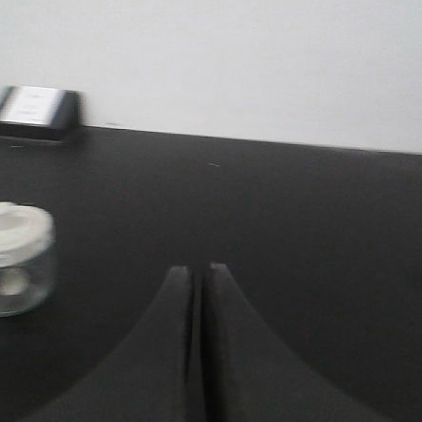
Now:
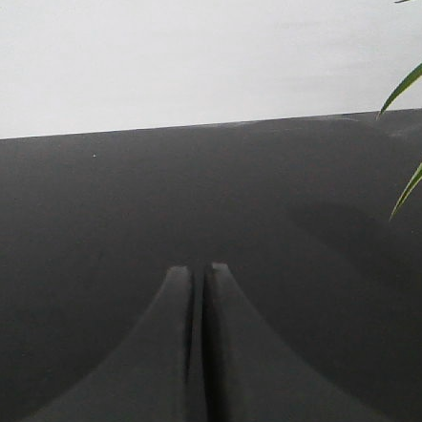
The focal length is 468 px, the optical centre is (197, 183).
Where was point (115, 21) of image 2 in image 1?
[259, 31]
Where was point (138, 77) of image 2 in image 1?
[271, 89]
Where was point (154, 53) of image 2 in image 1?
[292, 68]
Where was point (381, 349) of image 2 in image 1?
out of view
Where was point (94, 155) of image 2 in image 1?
[215, 163]
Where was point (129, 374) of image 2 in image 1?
on the gripper
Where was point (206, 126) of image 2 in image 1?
[332, 149]
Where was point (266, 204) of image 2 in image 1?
[392, 261]
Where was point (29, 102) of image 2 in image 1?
[161, 98]
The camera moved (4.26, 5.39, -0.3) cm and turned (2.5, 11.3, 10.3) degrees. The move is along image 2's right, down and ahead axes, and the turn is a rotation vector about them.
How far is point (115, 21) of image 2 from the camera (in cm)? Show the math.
In image 1: (259, 31)
Lens distortion: small
With the camera's turn undone = (259, 31) rotated by (-2.5, -11.3, -10.3) degrees = (141, 53)
Parallax in y = 53 - 21 = 32 px
Pixels from centre = 53 - 183 = -130 px
Depth = (focal length * move down - pixels from centre * move ahead) / parallax = (468 * 5.39 - (-130) * (-0.3)) / 32 = (2522.52 - 39) / 32 = 2483.52 / 32 = 77.6 cm
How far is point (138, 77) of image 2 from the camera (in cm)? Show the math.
In image 1: (271, 89)
Lens distortion: small
With the camera's turn undone = (271, 89) rotated by (-2.5, -11.3, -10.3) degrees = (162, 107)
Parallax in y = 107 - 77 = 30 px
Pixels from centre = 107 - 183 = -76 px
Depth = (focal length * move down - pixels from centre * move ahead) / parallax = (468 * 5.39 - (-76) * (-0.3)) / 30 = (2522.52 - 22.8) / 30 = 2499.72 / 30 = 83.3 cm
